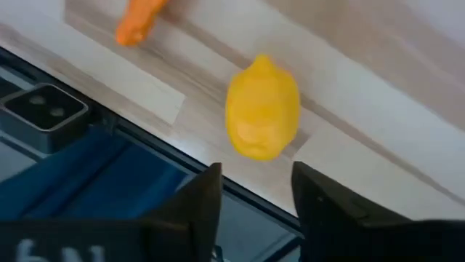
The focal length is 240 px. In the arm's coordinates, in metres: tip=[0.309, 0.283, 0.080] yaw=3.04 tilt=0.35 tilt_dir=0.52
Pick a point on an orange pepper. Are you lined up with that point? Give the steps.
Orange pepper: at (146, 12)
Where the gripper would land: (269, 136)
Gap right in the image ≈ -0.084 m
Gap up in the image ≈ 0.060 m
Image right, in the arm's axes = (cos(yaw), sin(yaw)) = (cos(3.04), sin(3.04)) = (-0.995, 0.101)
Image up, in the arm's axes = (-sin(yaw), cos(yaw)) = (-0.101, -0.995)
Move = gap right * image right + gap up * image up = -0.084 * (-0.995, 0.101) + 0.060 * (-0.101, -0.995) = (0.078, -0.068) m
Target = tip + move = (0.309, 0.283) + (0.078, -0.068) = (0.387, 0.215) m
Distance to move = sqrt(0.078^2 + (-0.068)^2) = 0.103 m
Lined up (within 0.02 m)? 0.103 >= 0.02, so no
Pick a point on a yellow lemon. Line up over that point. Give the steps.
Yellow lemon: at (262, 100)
Where the gripper would land: (269, 136)
Gap right in the image ≈ -0.007 m
Gap up in the image ≈ 0.018 m
Image right, in the arm's axes = (cos(yaw), sin(yaw)) = (cos(3.04), sin(3.04)) = (-0.995, 0.101)
Image up, in the arm's axes = (-sin(yaw), cos(yaw)) = (-0.101, -0.995)
Move = gap right * image right + gap up * image up = -0.007 * (-0.995, 0.101) + 0.018 * (-0.101, -0.995) = (0.005, -0.019) m
Target = tip + move = (0.309, 0.283) + (0.005, -0.019) = (0.314, 0.264) m
Distance to move = sqrt(0.005^2 + (-0.019)^2) = 0.01965 m
Lined up before the move (within 0.02 m)? 0.01965 < 0.02, so yes
